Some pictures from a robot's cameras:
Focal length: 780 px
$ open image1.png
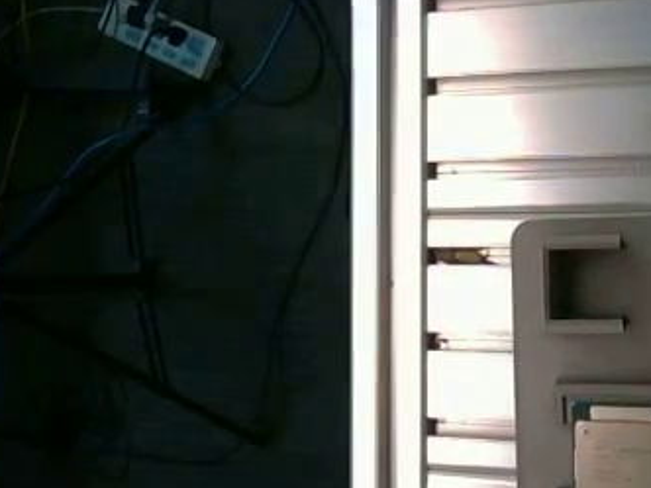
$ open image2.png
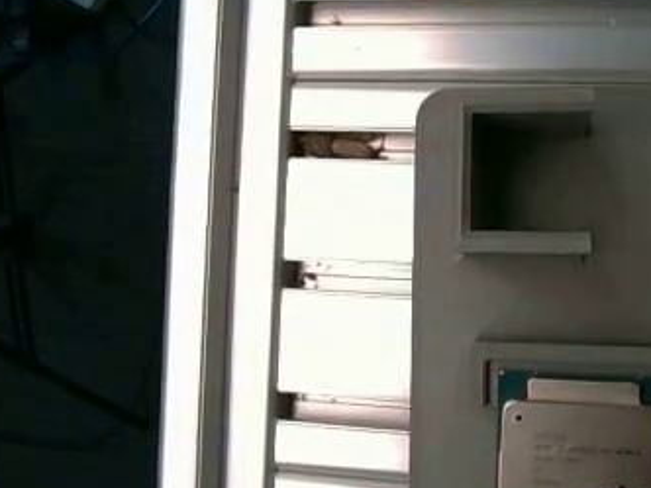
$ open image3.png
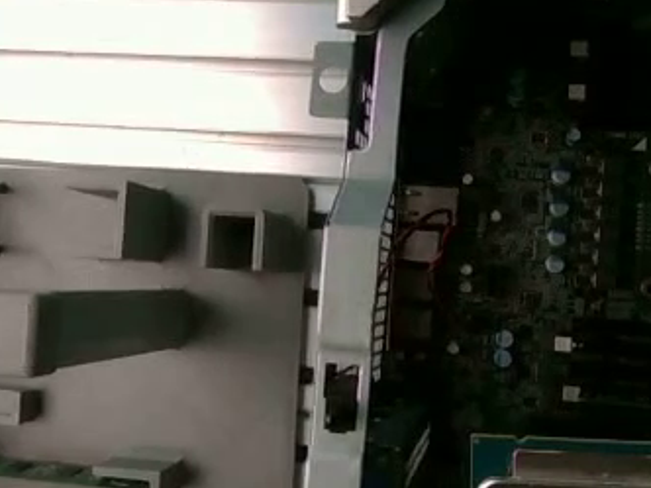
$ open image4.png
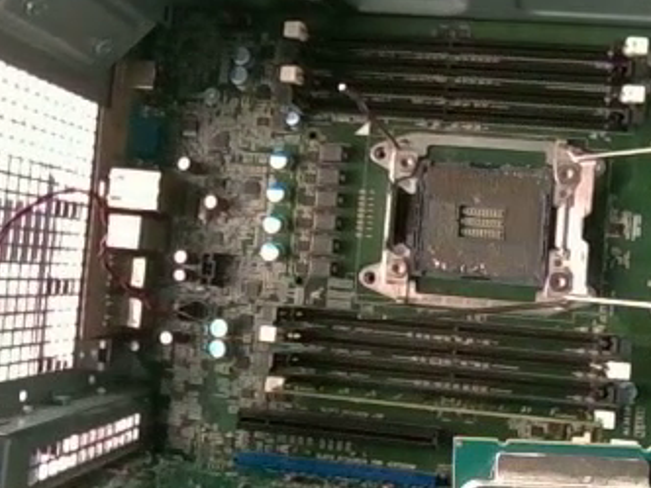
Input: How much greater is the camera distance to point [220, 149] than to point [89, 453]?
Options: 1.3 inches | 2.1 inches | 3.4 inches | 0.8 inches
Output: 2.1 inches
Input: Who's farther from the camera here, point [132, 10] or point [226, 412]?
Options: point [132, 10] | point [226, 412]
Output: point [226, 412]
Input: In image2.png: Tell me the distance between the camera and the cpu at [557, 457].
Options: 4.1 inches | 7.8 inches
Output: 7.8 inches
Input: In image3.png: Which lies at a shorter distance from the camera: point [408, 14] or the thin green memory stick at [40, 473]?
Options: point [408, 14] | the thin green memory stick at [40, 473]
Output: point [408, 14]
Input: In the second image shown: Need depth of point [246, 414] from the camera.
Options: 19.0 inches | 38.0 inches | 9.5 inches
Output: 9.5 inches
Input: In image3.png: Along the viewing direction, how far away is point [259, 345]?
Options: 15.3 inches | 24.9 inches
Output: 15.3 inches
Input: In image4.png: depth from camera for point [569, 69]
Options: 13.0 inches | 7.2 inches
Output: 13.0 inches
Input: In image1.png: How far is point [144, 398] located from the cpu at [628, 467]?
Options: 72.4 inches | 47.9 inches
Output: 47.9 inches
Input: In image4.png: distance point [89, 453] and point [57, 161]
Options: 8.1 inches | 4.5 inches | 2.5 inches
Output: 4.5 inches
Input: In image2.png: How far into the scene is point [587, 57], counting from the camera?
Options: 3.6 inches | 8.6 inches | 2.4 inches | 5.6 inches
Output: 8.6 inches
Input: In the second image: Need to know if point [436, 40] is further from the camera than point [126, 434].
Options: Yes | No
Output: No
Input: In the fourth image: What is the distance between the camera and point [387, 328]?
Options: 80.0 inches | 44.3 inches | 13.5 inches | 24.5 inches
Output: 13.5 inches
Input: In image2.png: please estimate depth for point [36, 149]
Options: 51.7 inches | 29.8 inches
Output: 51.7 inches
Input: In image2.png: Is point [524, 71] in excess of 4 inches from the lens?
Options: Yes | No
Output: Yes
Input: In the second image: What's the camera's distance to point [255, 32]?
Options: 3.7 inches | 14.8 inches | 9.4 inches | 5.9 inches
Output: 9.4 inches
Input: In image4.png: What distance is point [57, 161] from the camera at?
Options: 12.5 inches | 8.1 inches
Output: 12.5 inches
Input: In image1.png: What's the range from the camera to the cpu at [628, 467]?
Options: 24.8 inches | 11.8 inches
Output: 11.8 inches
